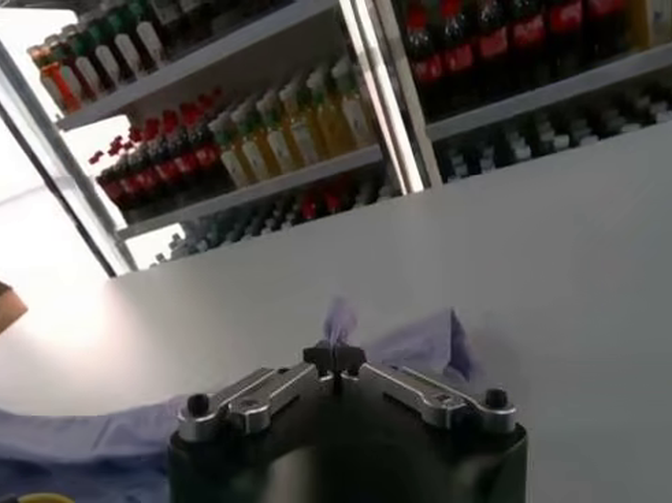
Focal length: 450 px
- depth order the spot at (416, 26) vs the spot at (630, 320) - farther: the spot at (416, 26)
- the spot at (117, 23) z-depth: 113 centimetres
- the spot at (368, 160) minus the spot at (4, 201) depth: -110 centimetres
